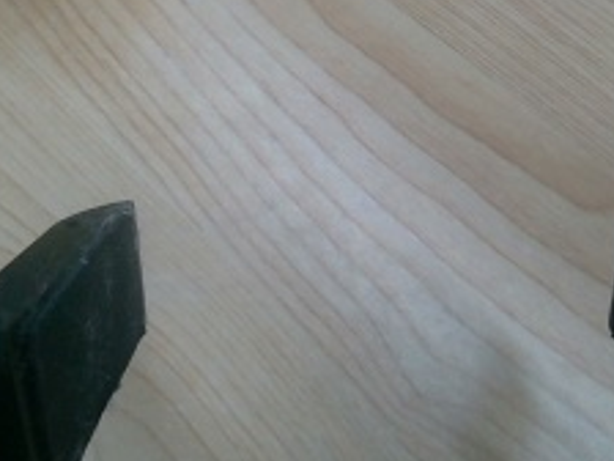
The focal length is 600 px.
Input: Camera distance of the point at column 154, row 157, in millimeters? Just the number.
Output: 159
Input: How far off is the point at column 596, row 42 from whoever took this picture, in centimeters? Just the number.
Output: 16
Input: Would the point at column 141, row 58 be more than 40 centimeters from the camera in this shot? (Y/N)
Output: N.
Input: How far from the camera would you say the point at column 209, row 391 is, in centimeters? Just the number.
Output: 14
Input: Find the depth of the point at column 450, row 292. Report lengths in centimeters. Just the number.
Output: 14
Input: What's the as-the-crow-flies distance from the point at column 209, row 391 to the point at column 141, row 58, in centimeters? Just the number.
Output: 10
